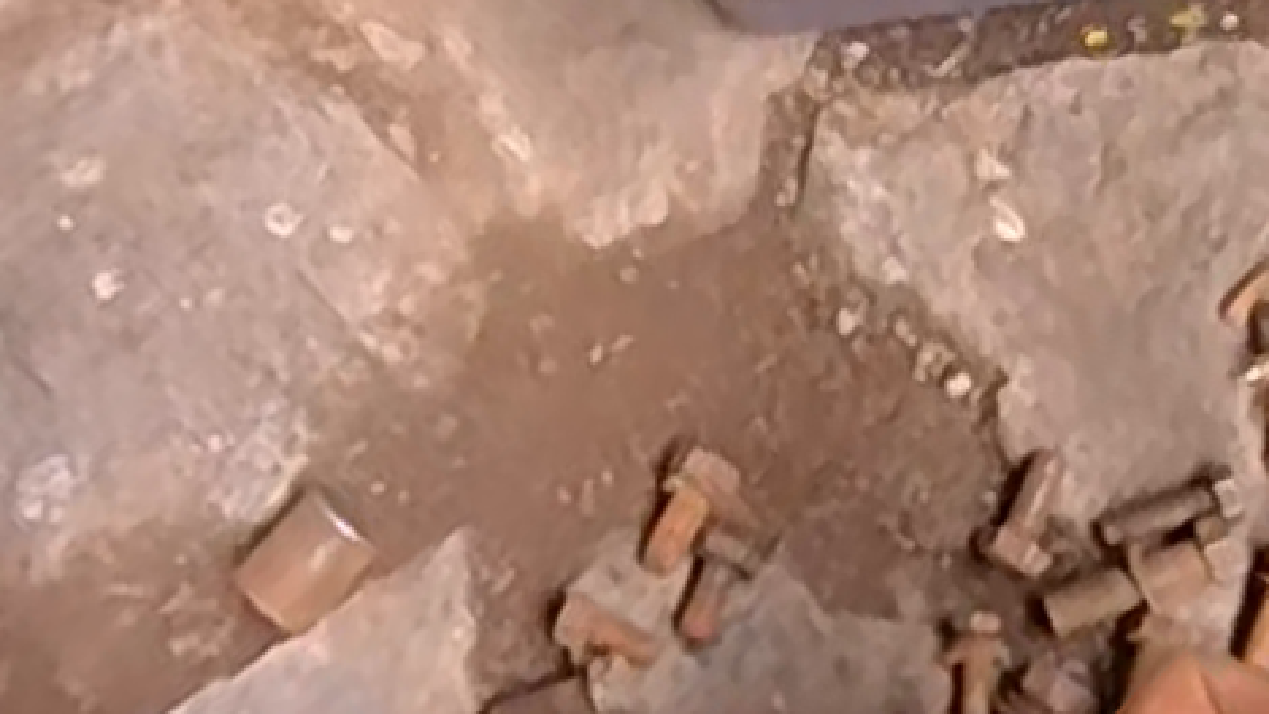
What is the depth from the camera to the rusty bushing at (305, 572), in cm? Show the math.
Edges: (347, 516), (254, 616)
Real size parallel to the image plane ~ 3.7 cm
Size in the image = sqrt((347 - 254)**2 + (616 - 516)**2) = 137 px
Focal length ~ 1920 px
Distance = focal length * real size / size in the image = 1920 * 3.7 / 137 = 51.9 cm
